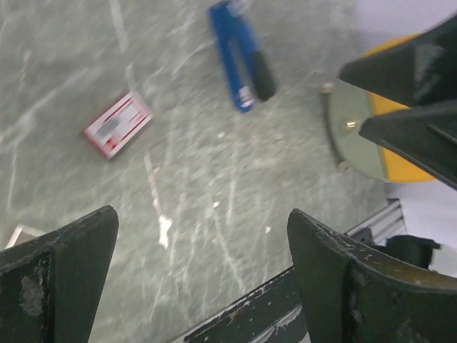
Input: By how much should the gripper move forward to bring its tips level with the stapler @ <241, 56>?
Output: ~0.305 m.
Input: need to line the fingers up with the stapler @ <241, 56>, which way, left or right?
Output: Right.
